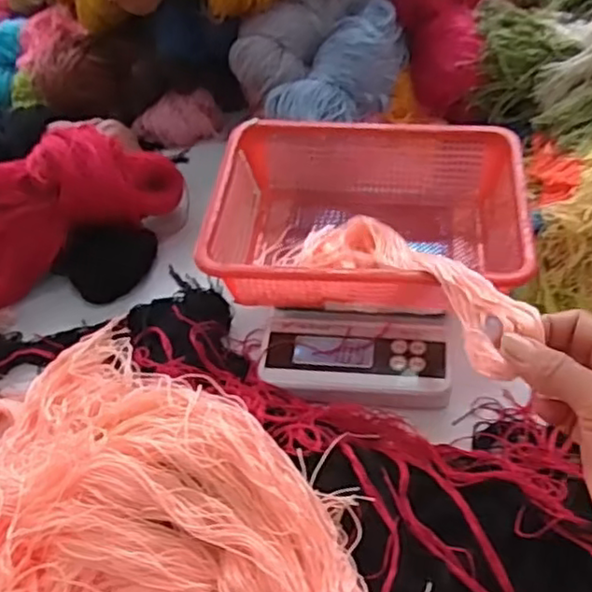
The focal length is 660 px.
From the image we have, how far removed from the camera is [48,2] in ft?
2.861

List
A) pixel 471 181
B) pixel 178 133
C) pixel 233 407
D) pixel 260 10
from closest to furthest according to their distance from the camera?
pixel 233 407, pixel 471 181, pixel 260 10, pixel 178 133

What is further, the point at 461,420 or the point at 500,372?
the point at 461,420

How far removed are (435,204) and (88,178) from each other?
30.4cm

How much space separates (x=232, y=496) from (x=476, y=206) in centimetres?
34.6

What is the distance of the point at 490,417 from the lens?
494mm

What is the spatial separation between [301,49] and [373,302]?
328 millimetres

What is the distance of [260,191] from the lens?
2.061 ft

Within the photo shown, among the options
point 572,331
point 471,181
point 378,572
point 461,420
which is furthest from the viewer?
point 471,181

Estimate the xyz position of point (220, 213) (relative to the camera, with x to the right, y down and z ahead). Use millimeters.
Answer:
(-58, -64, 535)

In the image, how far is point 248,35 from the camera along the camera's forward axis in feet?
2.279

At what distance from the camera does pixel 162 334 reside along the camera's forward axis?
525 millimetres

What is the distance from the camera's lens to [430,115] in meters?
0.707

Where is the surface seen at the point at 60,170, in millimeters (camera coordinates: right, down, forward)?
(-198, -105, 587)

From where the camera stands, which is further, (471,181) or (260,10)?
(260,10)

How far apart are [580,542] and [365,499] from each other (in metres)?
0.136

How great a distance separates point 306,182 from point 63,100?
0.304 meters

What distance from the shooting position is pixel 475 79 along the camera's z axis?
66.0 centimetres

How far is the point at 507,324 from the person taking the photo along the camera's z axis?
34.2 cm

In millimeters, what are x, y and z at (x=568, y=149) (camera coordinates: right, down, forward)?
(258, -138, 614)

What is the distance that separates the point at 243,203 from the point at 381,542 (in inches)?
12.27

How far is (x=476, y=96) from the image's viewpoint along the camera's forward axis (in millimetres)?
666
